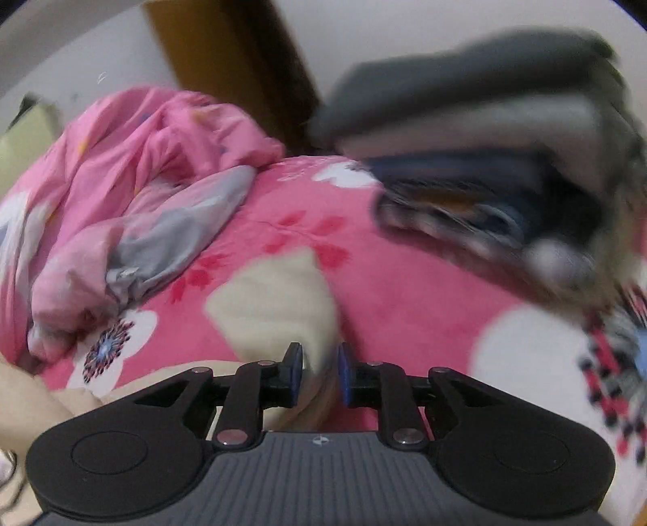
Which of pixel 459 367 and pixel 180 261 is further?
pixel 180 261

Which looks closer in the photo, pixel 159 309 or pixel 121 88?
pixel 159 309

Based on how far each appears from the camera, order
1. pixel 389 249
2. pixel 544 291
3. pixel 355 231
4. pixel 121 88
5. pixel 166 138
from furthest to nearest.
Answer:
pixel 121 88
pixel 166 138
pixel 355 231
pixel 389 249
pixel 544 291

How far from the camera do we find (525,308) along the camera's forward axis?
16.2 centimetres

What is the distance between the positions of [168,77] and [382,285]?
8.240 ft

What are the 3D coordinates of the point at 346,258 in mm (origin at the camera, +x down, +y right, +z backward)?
(-19, 25, -307)

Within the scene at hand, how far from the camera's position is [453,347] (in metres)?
0.170

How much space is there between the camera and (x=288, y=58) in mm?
1694

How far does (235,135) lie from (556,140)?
0.823m

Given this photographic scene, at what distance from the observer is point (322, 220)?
407 mm

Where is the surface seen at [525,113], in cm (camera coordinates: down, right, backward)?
(-7.6, 9.4, -10.0)

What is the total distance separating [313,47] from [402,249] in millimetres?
1719

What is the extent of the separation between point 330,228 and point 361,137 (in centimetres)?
17.1

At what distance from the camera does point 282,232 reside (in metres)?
0.431

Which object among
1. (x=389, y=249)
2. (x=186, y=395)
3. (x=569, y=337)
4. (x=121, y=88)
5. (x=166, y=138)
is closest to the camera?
(x=186, y=395)

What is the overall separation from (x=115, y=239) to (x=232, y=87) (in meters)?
2.020

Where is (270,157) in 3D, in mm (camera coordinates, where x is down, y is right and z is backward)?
(-339, -144, -801)

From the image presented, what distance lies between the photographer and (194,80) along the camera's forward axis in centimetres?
166.2

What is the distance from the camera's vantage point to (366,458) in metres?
0.051

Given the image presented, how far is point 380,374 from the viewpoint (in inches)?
3.57

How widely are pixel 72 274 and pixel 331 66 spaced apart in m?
1.639

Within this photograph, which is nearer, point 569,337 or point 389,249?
point 569,337

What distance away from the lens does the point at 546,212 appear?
0.126 m
